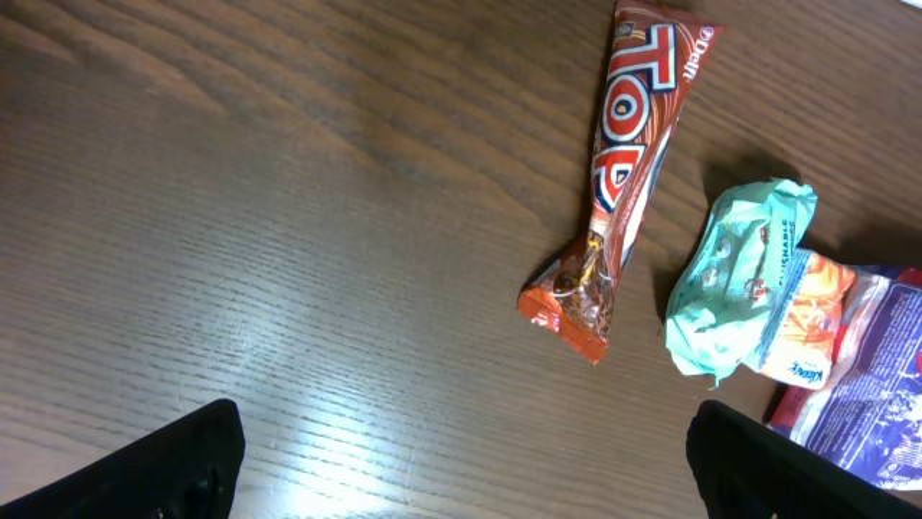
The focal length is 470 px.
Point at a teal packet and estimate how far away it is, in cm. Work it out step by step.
Location: (725, 300)
Edge pixels: (690, 374), (781, 181)
Size in the image = √((781 - 690)² + (374 - 181)²) = 213 px
Physical size ≈ 11.2 cm
Distance from the camera = focal length · physical size / size in the image = 470 · 11.2 / 213 = 24.7 cm
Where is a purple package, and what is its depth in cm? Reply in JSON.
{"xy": [853, 420], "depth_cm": 26.9}
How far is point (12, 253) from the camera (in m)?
0.211
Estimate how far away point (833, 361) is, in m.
0.268
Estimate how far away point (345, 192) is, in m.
0.231
